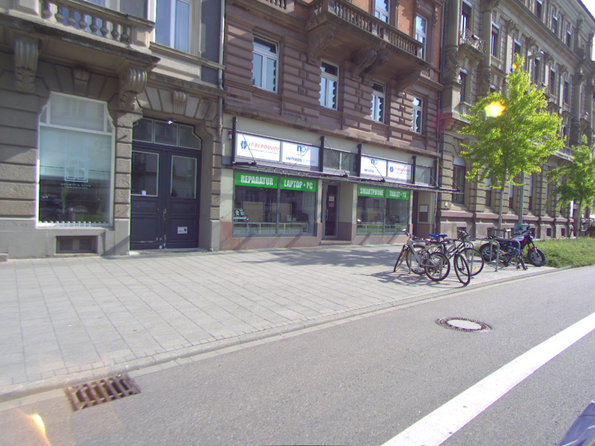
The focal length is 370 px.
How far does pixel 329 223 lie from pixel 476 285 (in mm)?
8580

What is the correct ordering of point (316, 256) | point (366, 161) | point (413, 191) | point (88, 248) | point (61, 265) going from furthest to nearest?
point (413, 191) > point (366, 161) > point (316, 256) > point (88, 248) > point (61, 265)

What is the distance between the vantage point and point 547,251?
13.0 meters

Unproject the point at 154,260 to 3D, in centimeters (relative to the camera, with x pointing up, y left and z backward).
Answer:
(-90, 359, -938)

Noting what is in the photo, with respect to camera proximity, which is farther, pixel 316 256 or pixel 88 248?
pixel 316 256

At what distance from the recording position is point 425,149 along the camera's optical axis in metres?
17.6

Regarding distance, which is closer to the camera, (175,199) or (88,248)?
(88,248)

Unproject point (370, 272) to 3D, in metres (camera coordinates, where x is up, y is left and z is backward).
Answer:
(-1.18, -1.79, -8.99)

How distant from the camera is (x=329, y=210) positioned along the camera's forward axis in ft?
53.4

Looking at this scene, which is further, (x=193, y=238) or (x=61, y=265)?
(x=193, y=238)

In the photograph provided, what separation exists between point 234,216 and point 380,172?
288 inches

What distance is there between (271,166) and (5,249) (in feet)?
24.2

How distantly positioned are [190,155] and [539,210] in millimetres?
26389

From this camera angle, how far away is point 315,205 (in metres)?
13.9

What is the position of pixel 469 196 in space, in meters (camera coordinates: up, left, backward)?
(1.58, -10.49, -22.17)

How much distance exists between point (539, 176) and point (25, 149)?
30.5 meters

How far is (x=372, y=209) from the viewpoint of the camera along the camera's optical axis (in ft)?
56.2

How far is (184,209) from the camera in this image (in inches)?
457

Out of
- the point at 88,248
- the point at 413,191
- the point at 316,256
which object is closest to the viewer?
the point at 88,248

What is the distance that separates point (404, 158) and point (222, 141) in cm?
923

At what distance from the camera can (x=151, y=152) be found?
10929mm

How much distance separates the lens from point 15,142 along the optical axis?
332 inches

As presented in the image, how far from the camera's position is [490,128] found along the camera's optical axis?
1536 centimetres
